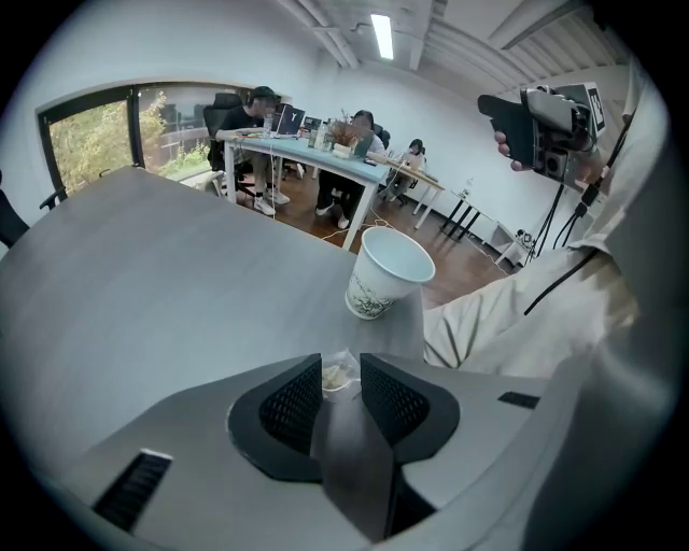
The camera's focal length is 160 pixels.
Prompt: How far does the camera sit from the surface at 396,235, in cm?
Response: Looks like 17.1 cm.

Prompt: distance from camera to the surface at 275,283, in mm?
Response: Somewhere near 185 mm.

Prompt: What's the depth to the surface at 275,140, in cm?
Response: Its depth is about 90.4 cm.

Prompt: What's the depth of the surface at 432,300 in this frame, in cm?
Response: 138.5 cm or so.

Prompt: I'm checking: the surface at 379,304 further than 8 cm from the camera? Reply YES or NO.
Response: YES.

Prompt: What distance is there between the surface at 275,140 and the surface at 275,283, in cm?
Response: It's about 123.9 cm.

